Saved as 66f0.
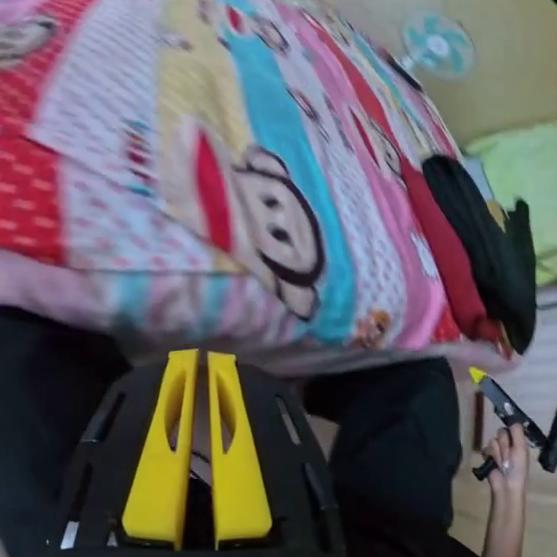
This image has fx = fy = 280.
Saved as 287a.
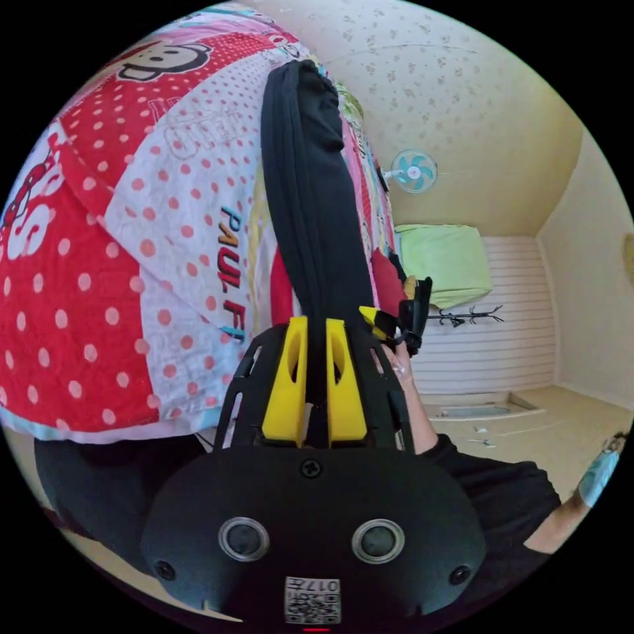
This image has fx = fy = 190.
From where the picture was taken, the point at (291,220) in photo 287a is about 15.5 cm away.
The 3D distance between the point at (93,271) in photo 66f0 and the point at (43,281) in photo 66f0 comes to 2.4 cm.
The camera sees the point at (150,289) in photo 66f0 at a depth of 13.2 cm.
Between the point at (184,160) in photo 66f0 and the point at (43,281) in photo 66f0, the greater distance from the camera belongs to the point at (184,160) in photo 66f0.
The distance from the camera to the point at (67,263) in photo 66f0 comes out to 10.8 cm.
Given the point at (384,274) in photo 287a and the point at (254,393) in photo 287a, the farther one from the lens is the point at (384,274) in photo 287a.
